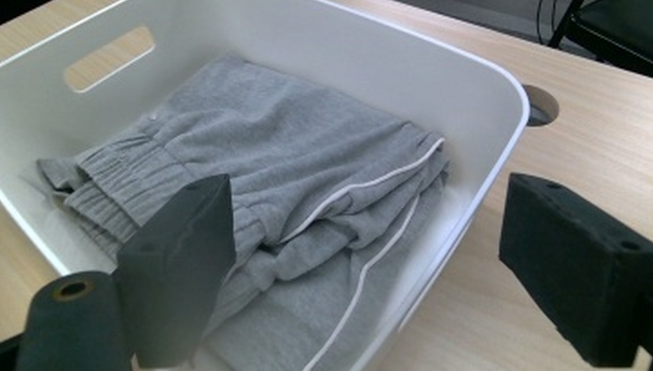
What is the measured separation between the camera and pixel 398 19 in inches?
15.83

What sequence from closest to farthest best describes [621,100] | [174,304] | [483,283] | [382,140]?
[174,304] → [483,283] → [382,140] → [621,100]

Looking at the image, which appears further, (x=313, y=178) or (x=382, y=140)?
(x=382, y=140)

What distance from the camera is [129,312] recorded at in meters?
0.07

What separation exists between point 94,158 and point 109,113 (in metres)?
0.08

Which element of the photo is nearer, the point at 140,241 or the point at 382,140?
the point at 140,241

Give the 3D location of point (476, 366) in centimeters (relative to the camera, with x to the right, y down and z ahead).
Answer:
(7.8, 9.4, 20.5)

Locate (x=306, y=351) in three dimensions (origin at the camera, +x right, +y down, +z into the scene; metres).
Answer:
(-0.010, 0.088, 0.210)

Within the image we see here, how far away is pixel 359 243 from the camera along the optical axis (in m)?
0.21

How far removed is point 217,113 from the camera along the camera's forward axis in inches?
10.68

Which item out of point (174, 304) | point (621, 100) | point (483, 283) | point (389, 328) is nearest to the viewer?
point (174, 304)

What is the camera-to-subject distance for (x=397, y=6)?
41.7cm

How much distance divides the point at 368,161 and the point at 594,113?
0.649 ft

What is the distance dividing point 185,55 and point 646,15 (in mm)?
880

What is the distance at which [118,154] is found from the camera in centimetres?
24.2

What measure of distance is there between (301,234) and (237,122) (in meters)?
0.09

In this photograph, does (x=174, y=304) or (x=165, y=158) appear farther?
(x=165, y=158)

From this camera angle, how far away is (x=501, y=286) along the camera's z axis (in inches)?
8.96

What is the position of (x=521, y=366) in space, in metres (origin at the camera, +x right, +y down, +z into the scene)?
(0.101, 0.093, 0.203)

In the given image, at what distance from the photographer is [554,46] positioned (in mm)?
909

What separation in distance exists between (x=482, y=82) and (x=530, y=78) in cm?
15.7

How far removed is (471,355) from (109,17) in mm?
316

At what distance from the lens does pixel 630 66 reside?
2.370 feet
